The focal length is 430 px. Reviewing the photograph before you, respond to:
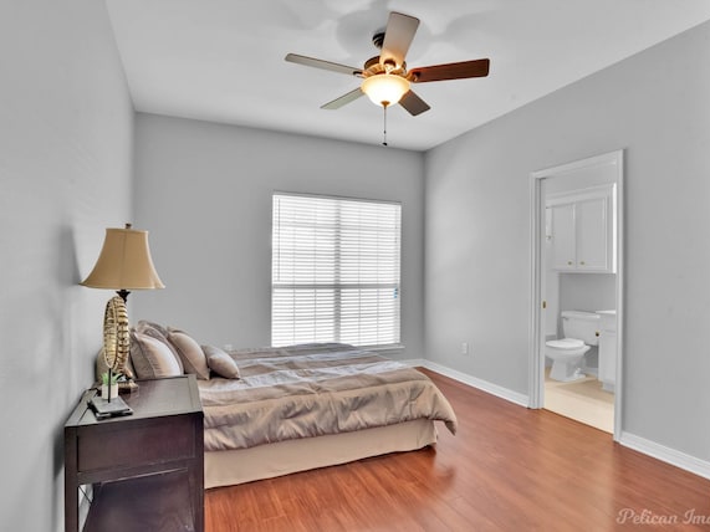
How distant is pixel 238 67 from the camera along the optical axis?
3.33 meters

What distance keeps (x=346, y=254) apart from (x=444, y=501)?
10.6ft

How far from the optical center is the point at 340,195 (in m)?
5.13

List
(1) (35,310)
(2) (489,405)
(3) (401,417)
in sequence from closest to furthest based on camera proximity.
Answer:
(1) (35,310), (3) (401,417), (2) (489,405)

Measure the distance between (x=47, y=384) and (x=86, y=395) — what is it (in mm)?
523

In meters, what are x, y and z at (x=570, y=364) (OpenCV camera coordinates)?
(2.51, 1.16, 5.00)

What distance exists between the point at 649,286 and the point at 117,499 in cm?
360

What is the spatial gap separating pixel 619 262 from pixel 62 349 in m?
3.50

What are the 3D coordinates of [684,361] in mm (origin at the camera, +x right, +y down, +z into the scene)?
(2158, 623, 2801)

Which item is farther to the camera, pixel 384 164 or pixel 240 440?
pixel 384 164

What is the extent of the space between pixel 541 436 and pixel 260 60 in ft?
11.7

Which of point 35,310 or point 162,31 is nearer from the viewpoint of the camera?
point 35,310

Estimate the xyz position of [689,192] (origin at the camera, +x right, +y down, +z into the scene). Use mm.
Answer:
(2185, -483, 2793)

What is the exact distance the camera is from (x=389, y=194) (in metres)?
5.45

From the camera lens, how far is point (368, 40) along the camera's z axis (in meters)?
2.93

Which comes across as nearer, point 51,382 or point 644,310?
point 51,382

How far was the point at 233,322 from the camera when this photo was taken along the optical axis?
4.61 meters

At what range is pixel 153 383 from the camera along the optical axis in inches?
89.0

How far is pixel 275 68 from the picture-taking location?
335 centimetres

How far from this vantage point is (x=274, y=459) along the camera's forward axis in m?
2.65

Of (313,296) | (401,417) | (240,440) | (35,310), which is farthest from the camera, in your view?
(313,296)

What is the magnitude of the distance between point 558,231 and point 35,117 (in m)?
5.46

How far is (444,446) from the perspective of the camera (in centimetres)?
313
